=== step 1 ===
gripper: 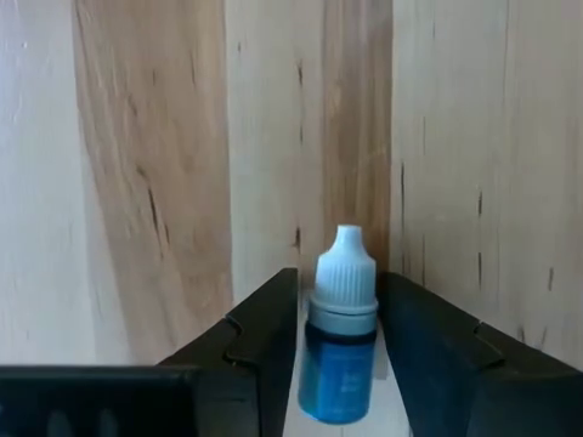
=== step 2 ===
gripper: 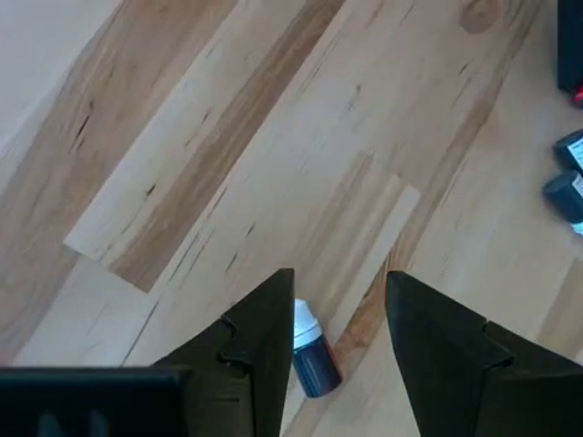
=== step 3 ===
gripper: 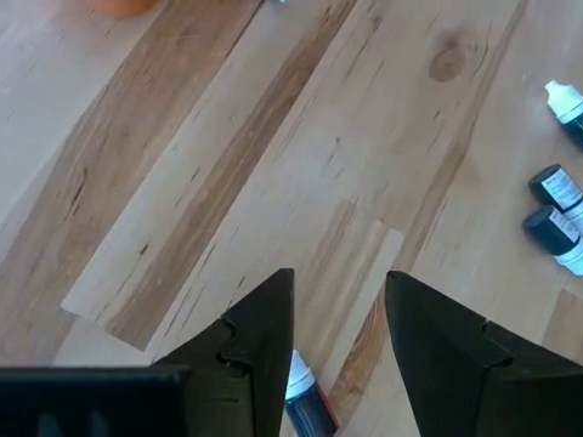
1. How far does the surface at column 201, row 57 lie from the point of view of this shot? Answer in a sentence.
Its depth is about 0.217 meters.
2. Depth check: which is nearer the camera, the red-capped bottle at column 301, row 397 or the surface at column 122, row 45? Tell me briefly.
Going with the red-capped bottle at column 301, row 397.
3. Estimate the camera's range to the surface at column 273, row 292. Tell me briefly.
0.087 meters or so.
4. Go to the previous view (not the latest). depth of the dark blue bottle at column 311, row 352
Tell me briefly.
Depth: 0.174 meters.
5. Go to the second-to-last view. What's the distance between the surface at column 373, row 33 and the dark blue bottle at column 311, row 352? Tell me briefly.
0.166 meters
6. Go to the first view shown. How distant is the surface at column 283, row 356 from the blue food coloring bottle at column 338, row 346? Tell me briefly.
Around 0.014 meters.
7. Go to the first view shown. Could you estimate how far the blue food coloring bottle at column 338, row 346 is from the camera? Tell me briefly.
Around 0.086 meters.
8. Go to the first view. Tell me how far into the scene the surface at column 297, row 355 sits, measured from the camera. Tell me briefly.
0.103 meters.
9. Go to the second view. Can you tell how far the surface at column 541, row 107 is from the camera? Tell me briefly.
Somewhere near 0.217 meters.
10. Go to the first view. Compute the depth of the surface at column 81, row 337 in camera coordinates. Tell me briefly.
Close to 0.115 meters.
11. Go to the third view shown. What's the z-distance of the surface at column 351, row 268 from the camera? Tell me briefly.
Roughly 0.205 meters from the viewpoint.
